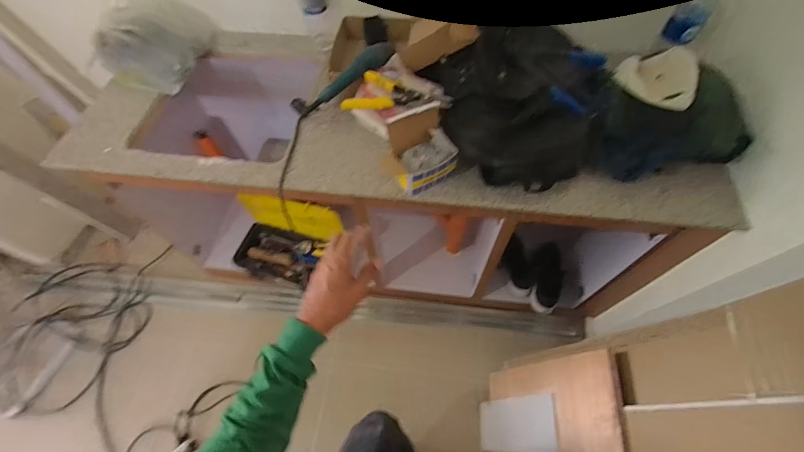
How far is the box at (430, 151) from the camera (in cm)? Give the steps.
Edge pixels: (397, 120), (429, 188)
Real size across the line of sight ≈ 16.5 cm
Size in pixels = √((429 − 397)² + (188 − 120)²) = 75 px
Focal length ≈ 360 px
Distance from the camera = focal length × real size / size in pixels = 360 × 16.5 / 75 = 79.2 cm
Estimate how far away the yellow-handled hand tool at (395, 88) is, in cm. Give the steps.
Edge pixels: (343, 100), (451, 100)
Real size across the line of sight ≈ 24.1 cm
Size in pixels = 451 − 343 = 108 px
Distance from the camera = focal length × real size / size in pixels = 360 × 24.1 / 108 = 80.3 cm
